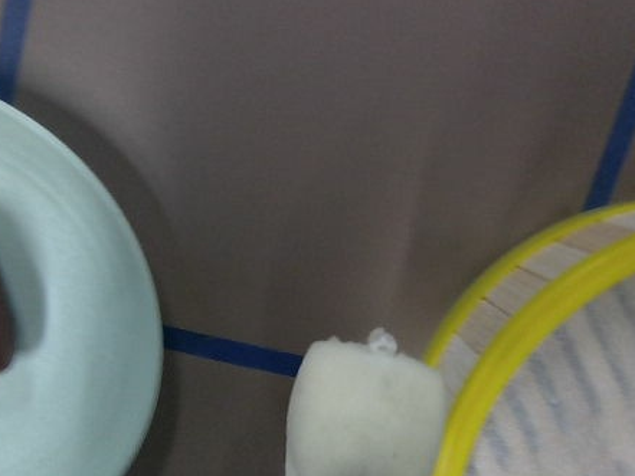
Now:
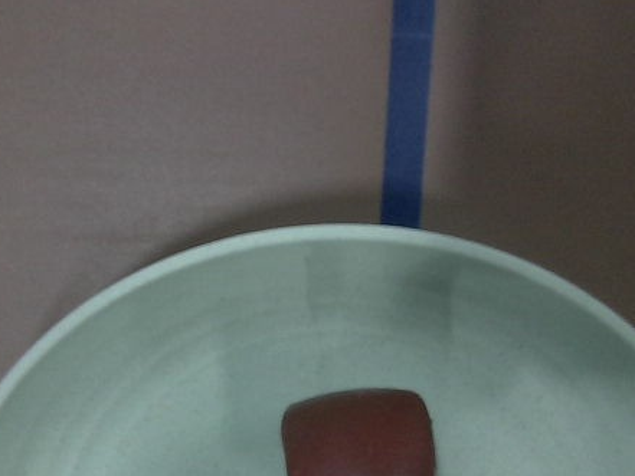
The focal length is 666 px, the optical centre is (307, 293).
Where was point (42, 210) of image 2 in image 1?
out of view
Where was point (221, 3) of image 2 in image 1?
out of view
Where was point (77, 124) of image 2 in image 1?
out of view
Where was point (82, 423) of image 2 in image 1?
out of view
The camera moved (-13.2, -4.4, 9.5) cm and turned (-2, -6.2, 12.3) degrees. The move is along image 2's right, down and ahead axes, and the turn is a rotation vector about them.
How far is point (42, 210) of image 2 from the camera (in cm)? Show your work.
Match in image 1: out of view, so can't triangulate
Depth by eye ≈ 17.0 cm
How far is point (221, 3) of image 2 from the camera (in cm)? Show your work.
Match in image 1: out of view, so can't triangulate
Depth by eye ≈ 15.8 cm
